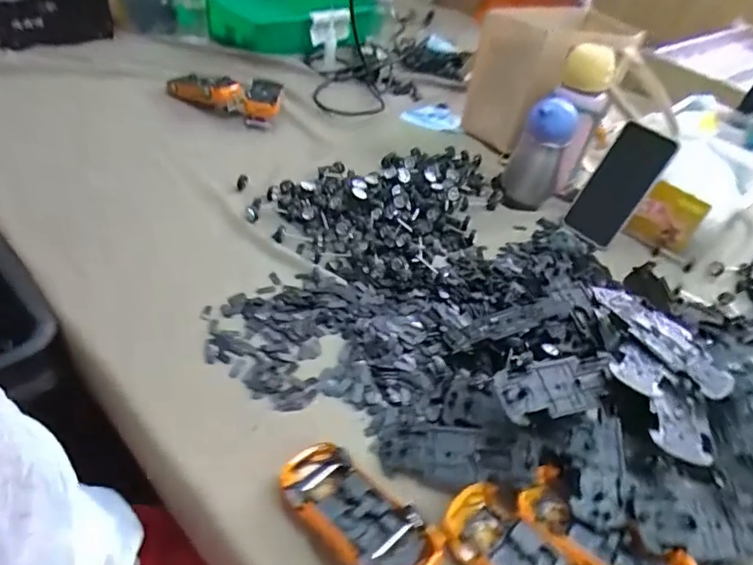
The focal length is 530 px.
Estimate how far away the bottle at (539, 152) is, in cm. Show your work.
Edge pixels: (563, 98), (516, 209)
Actual span parallel to the image plane ≈ 16.9 cm
Apparent span = √((563 − 516)² + (209 − 98)²) = 121 px
Distance = focal length × actual span ÷ apparent span = 530 × 16.9 ÷ 121 = 74.0 cm
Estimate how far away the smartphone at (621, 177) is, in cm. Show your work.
Edge pixels: (657, 132), (585, 239)
Actual span parallel to the image plane ≈ 17.4 cm
Apparent span = √((657 − 585)² + (239 − 132)²) = 129 px
Distance = focal length × actual span ÷ apparent span = 530 × 17.4 ÷ 129 = 71.5 cm
